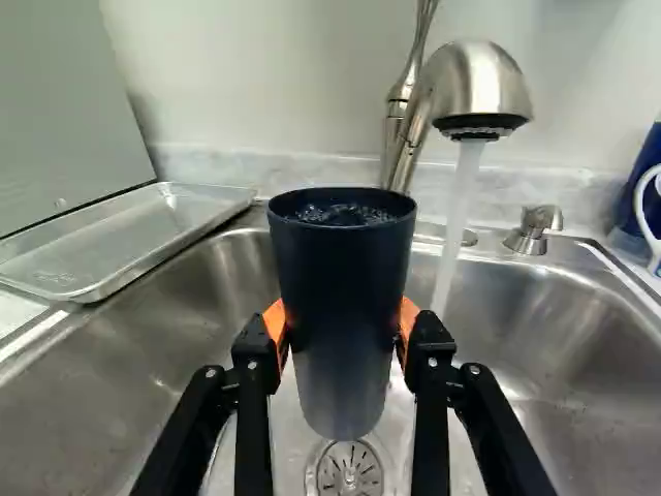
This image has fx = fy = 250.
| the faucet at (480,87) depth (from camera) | 12.4 cm |
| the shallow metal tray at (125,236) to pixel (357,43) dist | 45.7 cm |
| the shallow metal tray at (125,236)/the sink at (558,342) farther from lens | The shallow metal tray |
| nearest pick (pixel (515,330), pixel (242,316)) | Pixel (515,330) |
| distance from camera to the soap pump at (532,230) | 33.1 cm |
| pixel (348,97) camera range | 40.8 cm |
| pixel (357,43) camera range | 36.8 cm |
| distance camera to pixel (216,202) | 48.5 cm |
